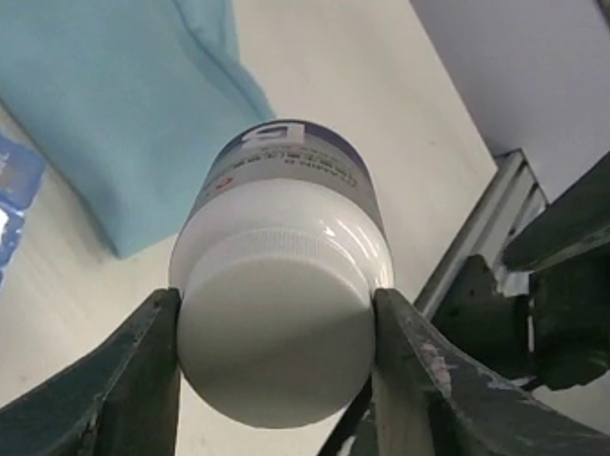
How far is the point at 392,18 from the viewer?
0.662m

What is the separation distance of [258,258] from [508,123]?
2.319 ft

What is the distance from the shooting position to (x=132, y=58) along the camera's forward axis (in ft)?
1.174

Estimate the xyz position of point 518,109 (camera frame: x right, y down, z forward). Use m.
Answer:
(0.233, -0.130, 0.771)

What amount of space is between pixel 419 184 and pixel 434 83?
0.134m

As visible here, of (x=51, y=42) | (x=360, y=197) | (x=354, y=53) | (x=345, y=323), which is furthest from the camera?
(x=354, y=53)

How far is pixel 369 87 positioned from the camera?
59.5cm

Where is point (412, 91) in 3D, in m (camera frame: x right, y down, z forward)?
(0.099, -0.127, 0.650)

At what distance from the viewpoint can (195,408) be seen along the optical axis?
1.209 feet

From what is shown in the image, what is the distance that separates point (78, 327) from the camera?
32.9cm

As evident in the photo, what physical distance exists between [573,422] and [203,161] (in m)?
0.311

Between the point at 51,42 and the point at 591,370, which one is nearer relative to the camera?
the point at 51,42

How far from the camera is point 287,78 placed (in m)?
0.511

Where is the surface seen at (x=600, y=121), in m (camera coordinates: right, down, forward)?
(0.309, -0.112, 0.741)

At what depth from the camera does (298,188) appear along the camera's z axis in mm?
147

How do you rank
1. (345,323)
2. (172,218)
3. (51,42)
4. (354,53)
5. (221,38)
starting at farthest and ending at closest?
1. (354,53)
2. (221,38)
3. (172,218)
4. (51,42)
5. (345,323)

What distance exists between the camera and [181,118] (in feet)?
1.218

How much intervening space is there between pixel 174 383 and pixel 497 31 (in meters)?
0.687

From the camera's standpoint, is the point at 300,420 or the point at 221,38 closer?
the point at 300,420

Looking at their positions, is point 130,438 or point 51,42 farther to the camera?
point 51,42

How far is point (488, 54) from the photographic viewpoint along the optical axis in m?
0.756

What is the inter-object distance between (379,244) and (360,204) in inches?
0.42

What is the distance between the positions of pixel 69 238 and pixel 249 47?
21.2 centimetres
